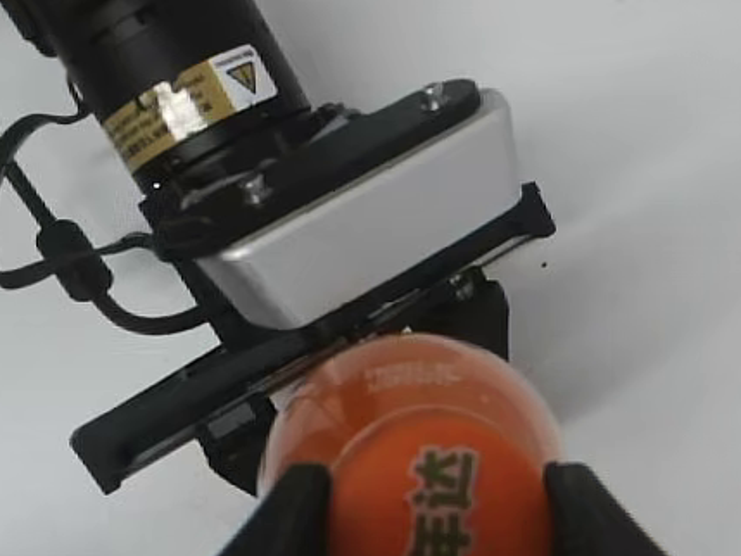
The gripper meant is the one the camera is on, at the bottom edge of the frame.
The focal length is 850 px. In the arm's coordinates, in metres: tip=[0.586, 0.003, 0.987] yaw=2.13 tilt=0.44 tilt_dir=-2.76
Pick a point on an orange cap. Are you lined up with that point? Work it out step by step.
Orange cap: pixel (441, 525)
Going straight down, the gripper lands at: (441, 536)
Offset right in the picture ≈ -0.002 m
Offset up in the picture ≈ 0.004 m
Picture right, in the arm's axes = (cos(yaw), sin(yaw)) = (cos(2.13), sin(2.13)) = (-0.531, 0.848)
Picture up, in the arm's axes = (-sin(yaw), cos(yaw)) = (-0.848, -0.531)
Move = offset right × picture right + offset up × picture up = -0.002 × (-0.531, 0.848) + 0.004 × (-0.848, -0.531) = (-0.002, -0.004) m
New position = tip + move = (0.586, 0.003) + (-0.002, -0.004) = (0.584, -0.001) m
Length of the move = √((-0.002)² + (-0.004)²) = 0.004 m
Lined up (within 0.02 m)? 0.004 < 0.02, so yes
